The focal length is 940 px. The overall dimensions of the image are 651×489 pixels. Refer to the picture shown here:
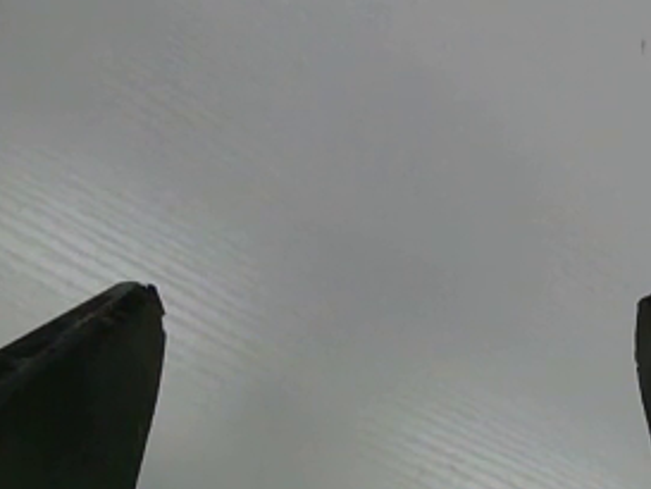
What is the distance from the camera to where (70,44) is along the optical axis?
344mm

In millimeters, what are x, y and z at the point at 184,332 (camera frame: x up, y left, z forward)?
(-31, 49, 339)

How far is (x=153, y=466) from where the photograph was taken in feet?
1.082

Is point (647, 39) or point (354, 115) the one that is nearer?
point (354, 115)

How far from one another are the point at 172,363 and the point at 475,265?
0.120 meters

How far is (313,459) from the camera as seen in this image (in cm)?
34.2

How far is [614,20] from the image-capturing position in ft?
1.304

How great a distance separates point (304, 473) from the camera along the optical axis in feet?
1.117

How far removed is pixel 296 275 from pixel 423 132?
0.077m

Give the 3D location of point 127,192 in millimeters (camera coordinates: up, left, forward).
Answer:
(19, 69, 341)

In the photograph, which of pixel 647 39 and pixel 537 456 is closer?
pixel 537 456

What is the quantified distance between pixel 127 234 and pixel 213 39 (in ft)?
0.264

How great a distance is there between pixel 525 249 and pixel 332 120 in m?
0.093

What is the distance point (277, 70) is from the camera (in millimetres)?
360

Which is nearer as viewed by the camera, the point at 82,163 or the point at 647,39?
the point at 82,163

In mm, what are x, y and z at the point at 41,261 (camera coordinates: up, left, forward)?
(-5, 96, 332)

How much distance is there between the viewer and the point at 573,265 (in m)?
0.376

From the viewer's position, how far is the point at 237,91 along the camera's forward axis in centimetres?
35.5

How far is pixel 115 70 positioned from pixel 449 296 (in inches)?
5.92

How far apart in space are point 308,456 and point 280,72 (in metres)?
0.143

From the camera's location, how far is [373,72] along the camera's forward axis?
368mm
